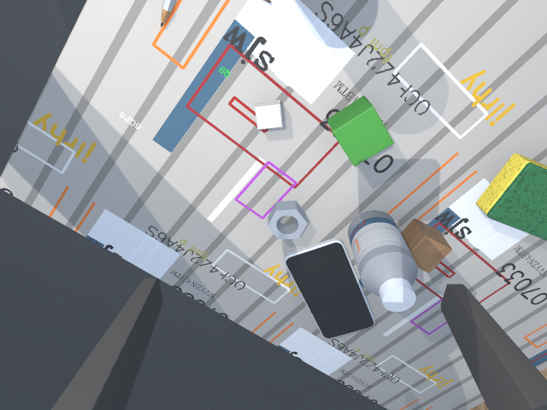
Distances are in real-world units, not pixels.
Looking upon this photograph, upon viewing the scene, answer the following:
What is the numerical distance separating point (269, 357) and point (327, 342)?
1.306 meters

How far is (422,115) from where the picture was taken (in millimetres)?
364

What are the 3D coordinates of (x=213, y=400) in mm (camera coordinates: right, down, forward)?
(-312, 1012, 1892)

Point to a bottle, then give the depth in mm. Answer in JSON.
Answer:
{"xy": [383, 260], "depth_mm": 348}

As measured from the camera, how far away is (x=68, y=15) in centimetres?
102.3

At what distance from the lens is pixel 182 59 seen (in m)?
0.341

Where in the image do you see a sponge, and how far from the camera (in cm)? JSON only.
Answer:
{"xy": [519, 196], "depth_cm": 37.1}

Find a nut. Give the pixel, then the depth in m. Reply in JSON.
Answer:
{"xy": [290, 228], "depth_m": 0.420}

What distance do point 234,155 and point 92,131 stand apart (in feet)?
0.483

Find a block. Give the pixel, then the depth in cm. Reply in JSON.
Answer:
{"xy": [268, 114], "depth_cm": 34.6}

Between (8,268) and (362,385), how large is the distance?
1.513 meters

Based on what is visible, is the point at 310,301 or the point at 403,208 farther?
the point at 310,301

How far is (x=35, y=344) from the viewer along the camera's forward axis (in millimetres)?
1701

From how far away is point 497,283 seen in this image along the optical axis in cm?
46.8

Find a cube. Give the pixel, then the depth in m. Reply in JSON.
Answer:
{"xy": [360, 131], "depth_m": 0.330}

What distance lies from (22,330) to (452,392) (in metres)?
1.804

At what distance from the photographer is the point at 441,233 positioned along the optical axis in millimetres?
425

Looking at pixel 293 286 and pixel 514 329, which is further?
pixel 514 329

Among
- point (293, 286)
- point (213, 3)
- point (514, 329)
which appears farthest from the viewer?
point (514, 329)

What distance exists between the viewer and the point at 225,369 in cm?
176.9

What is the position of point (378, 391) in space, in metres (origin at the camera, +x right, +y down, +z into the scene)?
(0.167, 0.298, 0.582)

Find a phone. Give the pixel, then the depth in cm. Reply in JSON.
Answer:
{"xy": [330, 288], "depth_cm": 46.6}

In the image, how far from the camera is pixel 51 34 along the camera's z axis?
1048 millimetres
